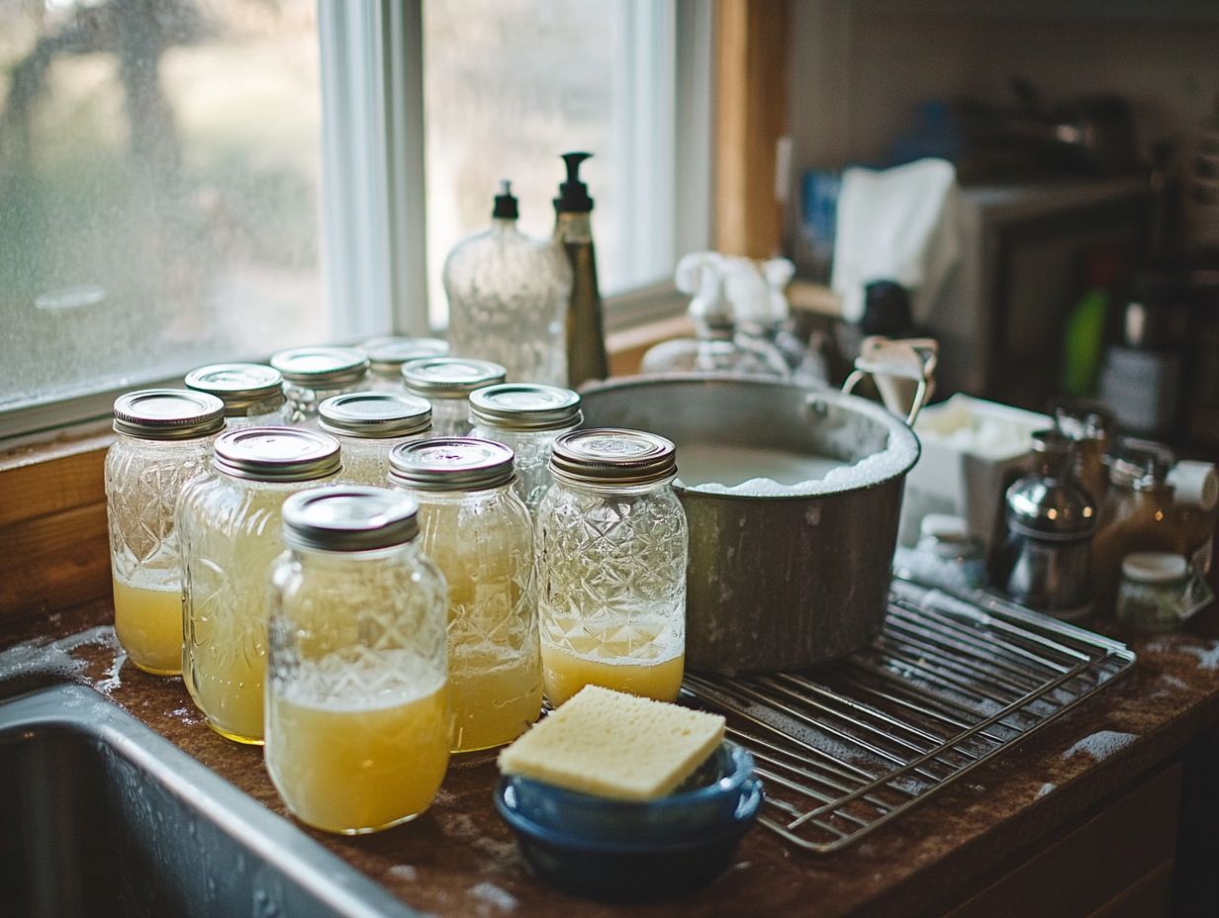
Q: What would the yellow sponge measure tip to tip, in centimetres? Just the number.
A: 12.0
Q: distance camera the metal canning lid at (348,518)
Measure in centimetres. Just the number.
A: 106.7
Q: narrower than 30 centimetres, the large metal pot? (yes/no)
A: yes
